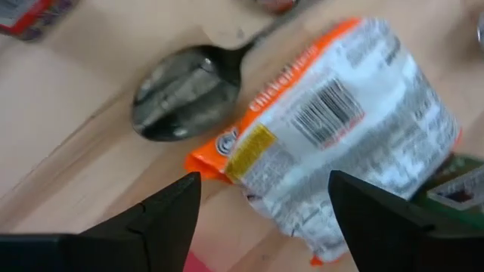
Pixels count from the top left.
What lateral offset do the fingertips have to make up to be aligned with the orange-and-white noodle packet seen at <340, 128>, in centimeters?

3.8 centimeters right, approximately.

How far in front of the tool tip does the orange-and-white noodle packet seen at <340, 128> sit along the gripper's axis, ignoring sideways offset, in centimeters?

Something like 1.9 centimeters.

